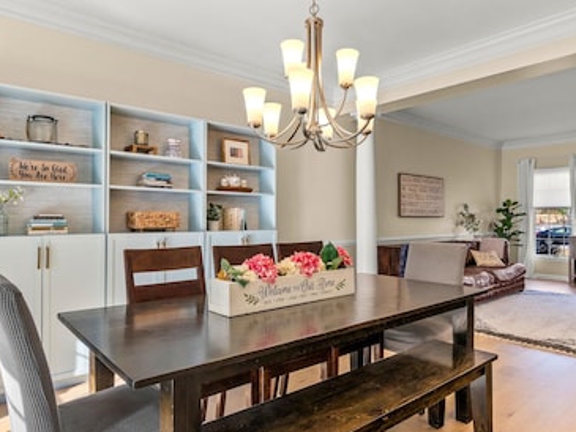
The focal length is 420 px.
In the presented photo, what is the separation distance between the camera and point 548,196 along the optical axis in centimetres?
789

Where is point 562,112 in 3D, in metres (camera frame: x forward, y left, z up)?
(6.09, -3.98, 1.49)

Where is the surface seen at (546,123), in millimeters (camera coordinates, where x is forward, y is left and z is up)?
(6752, -4159, 1479)

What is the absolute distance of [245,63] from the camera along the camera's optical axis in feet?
13.0

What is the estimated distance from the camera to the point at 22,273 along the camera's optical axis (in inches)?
103

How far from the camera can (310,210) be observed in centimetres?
467

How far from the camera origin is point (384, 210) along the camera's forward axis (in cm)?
601

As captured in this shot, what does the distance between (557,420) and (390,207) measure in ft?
12.9

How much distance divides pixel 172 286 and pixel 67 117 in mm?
1713

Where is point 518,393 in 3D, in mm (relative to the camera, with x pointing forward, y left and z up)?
(2758, -1530, -1182)

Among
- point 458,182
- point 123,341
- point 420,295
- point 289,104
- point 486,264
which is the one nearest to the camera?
point 123,341

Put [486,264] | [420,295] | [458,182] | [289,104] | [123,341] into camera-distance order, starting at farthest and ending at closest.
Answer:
[458,182], [486,264], [289,104], [420,295], [123,341]

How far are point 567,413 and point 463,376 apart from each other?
3.64 ft

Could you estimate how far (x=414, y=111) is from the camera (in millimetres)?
6126

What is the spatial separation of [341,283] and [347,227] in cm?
306

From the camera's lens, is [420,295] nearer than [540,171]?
Yes

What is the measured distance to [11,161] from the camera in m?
2.82

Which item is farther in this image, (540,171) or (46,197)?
(540,171)

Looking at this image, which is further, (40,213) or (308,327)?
(40,213)

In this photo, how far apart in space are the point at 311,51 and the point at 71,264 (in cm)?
206

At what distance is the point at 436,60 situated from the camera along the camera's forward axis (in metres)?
3.82

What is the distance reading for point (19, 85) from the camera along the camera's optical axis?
2.83 metres

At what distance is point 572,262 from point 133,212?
23.7 feet
